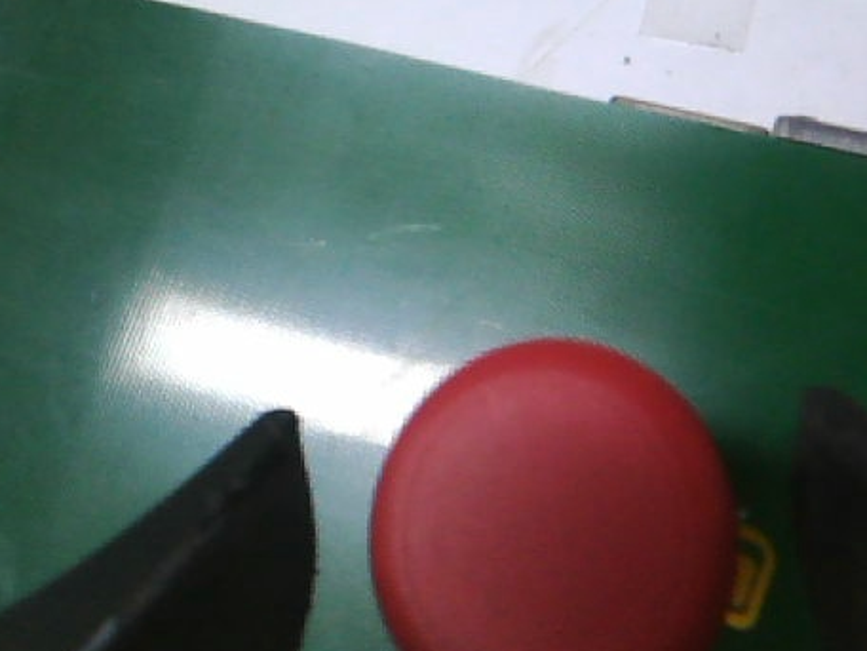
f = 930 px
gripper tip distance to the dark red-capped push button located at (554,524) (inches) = 0.7
